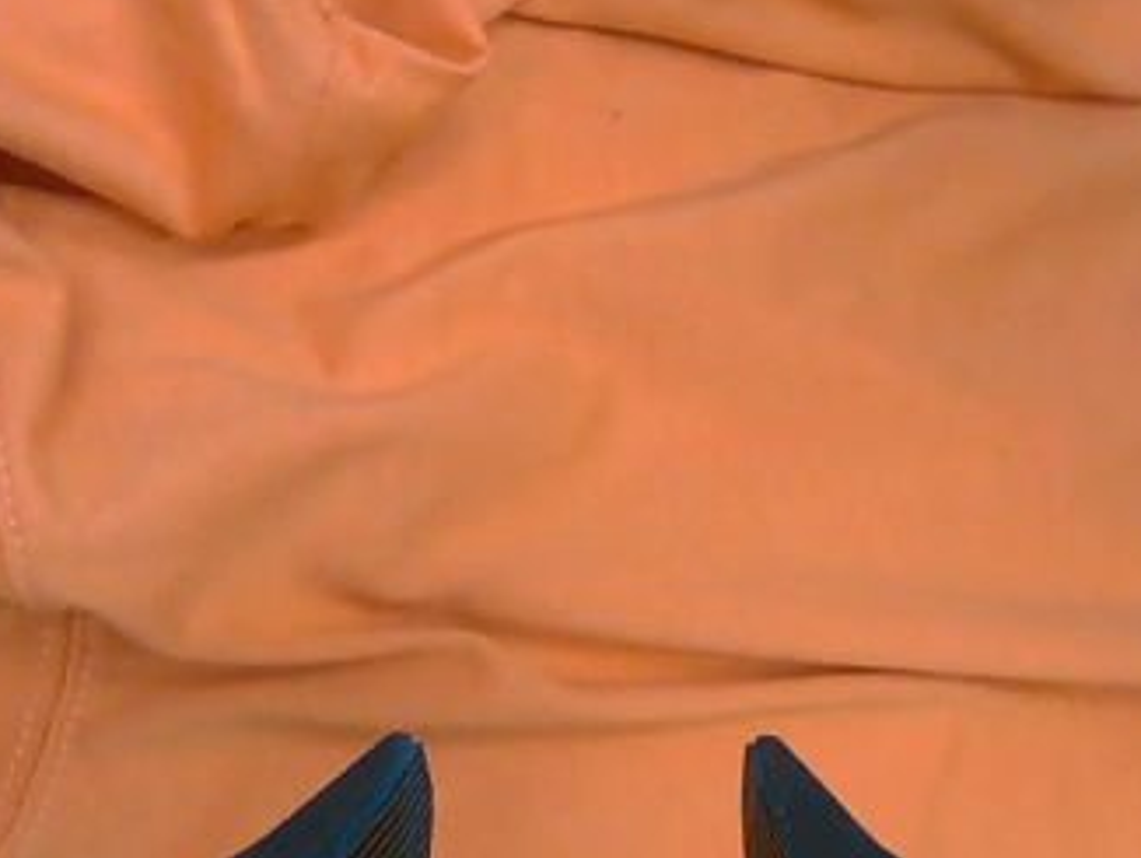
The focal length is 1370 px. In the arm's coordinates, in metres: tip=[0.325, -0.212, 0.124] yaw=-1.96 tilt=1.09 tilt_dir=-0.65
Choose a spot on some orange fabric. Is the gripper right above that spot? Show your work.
Orange fabric: pixel (593, 264)
Going straight down, the gripper lands at: (336, 767)
Offset right in the image ≈ 0.049 m
Offset up in the image ≈ 0.101 m
Image right, in the arm's axes = (cos(yaw), sin(yaw)) = (cos(-1.96), sin(-1.96)) = (-0.379, -0.925)
Image up, in the arm's axes = (-sin(yaw), cos(yaw)) = (0.925, -0.379)
Move = offset right * image right + offset up * image up = 0.049 * (-0.379, -0.925) + 0.101 * (0.925, -0.379) = (0.075, -0.084) m
Target = tip + move = (0.325, -0.212) + (0.075, -0.084) = (0.400, -0.296) m
Distance to move = sqrt(0.075^2 + (-0.084)^2) = 0.113 m
Lined up (within 0.02 m)? 0.113 >= 0.02, so no
